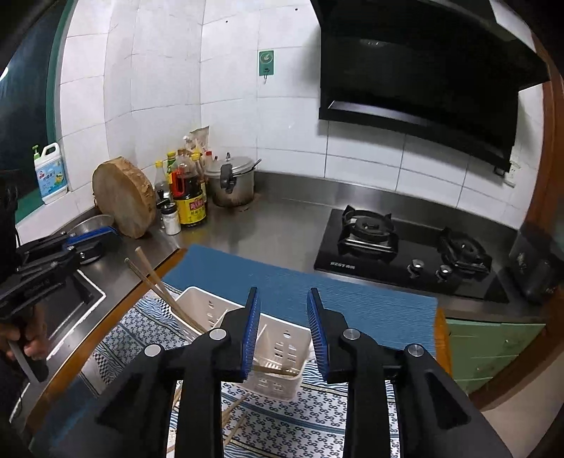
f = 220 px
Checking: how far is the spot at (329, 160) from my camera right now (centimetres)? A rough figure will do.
The spot at (329, 160) sits about 88 centimetres away.
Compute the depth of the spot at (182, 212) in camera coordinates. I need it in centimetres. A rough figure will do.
The spot at (182, 212) sits about 73 centimetres away.
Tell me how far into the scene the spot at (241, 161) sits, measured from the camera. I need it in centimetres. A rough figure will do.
88 centimetres or so.
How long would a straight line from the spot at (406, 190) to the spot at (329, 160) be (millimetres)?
About 370 millimetres.
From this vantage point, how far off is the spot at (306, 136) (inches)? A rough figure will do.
I'd say 34 inches.
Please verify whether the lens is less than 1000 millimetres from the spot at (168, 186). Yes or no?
Yes.
